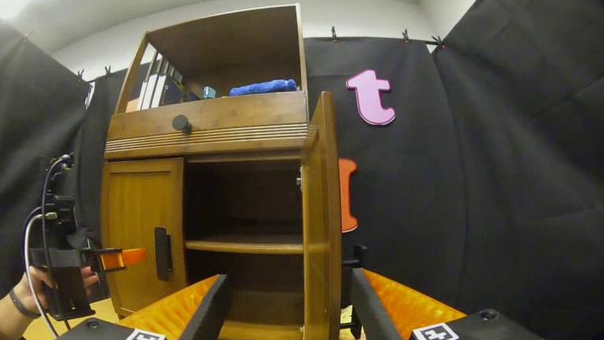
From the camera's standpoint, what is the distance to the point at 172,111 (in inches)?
22.27

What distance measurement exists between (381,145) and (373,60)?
0.473 m

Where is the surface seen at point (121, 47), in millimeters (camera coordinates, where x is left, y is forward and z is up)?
(1719, 1687, 1357)

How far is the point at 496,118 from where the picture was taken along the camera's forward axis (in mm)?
767

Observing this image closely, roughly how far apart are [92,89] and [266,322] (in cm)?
169.7

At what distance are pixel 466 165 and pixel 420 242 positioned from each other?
0.416 metres

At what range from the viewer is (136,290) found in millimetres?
489

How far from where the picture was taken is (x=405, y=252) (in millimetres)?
878

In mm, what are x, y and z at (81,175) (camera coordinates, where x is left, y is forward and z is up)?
(1176, 965, -37)

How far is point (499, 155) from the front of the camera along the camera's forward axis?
757mm

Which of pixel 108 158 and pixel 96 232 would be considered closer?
pixel 108 158

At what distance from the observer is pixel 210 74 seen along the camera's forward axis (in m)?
0.986

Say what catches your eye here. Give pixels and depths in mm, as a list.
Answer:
- shoe cabinet [220,138]: 541 mm

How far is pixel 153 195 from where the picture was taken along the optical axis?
20.90 inches

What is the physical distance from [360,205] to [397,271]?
13.49 inches

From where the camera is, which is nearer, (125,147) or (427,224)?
(125,147)

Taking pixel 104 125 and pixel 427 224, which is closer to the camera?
pixel 427 224

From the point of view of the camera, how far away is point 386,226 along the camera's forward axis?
90.6cm
